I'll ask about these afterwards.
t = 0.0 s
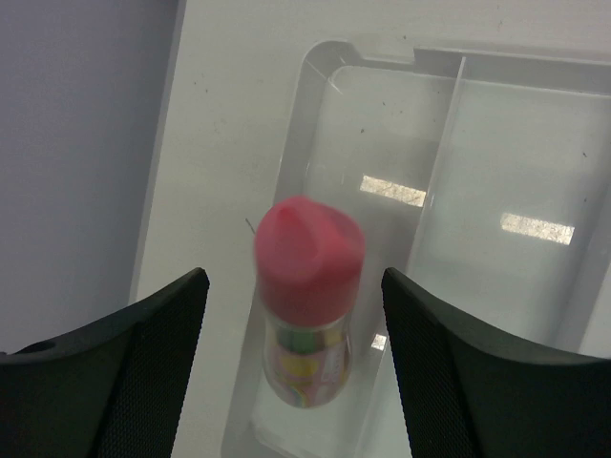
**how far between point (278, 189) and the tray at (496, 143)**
4.7 in

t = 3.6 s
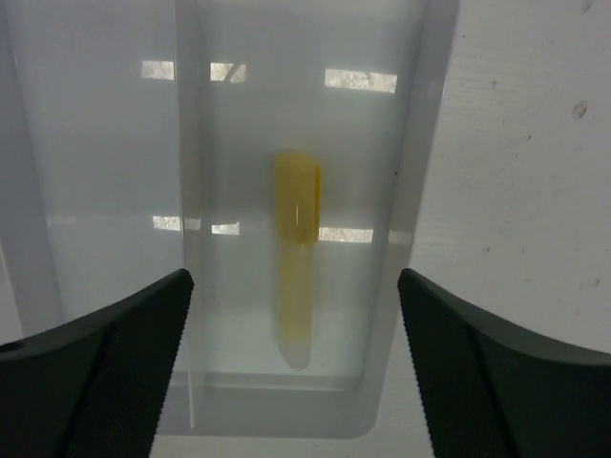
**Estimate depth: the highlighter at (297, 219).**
7.1 in

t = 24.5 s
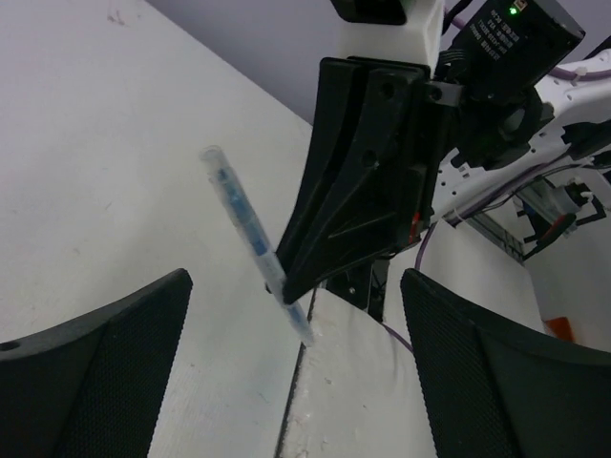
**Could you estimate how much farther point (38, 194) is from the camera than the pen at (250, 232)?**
9.0 in

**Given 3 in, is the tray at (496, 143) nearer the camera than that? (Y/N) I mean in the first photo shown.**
N

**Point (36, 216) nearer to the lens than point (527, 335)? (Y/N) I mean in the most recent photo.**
N

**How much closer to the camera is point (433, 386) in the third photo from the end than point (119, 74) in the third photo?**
16.6 in

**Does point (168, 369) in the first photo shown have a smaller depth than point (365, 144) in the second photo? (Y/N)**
Y

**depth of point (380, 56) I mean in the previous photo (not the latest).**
6.6 in

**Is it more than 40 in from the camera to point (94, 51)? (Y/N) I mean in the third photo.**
N

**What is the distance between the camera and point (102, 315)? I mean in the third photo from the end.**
12.7 in

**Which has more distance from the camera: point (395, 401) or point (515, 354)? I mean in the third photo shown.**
point (395, 401)

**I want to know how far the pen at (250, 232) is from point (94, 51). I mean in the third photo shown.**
20.6 in

